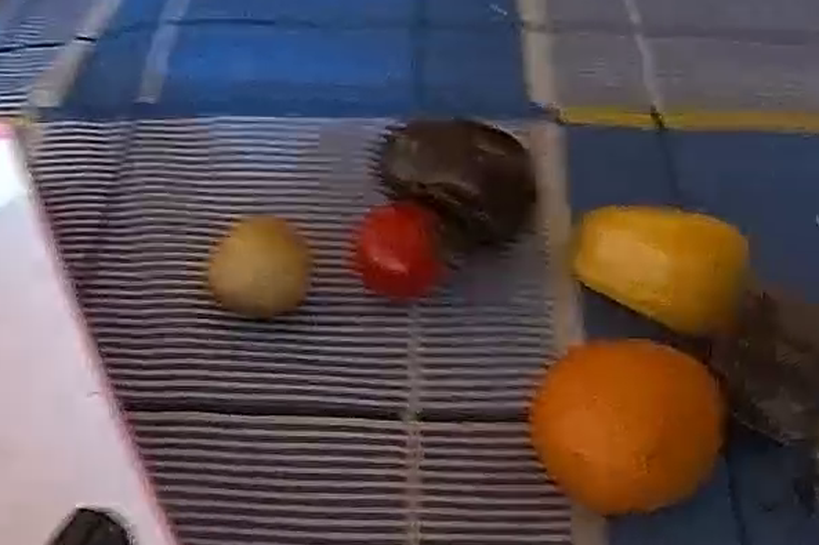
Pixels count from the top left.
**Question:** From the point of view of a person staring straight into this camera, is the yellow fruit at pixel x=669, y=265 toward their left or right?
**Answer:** left

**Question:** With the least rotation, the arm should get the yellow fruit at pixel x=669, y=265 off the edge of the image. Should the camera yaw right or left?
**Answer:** left

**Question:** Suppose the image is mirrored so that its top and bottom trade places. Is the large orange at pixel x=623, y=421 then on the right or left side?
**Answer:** right

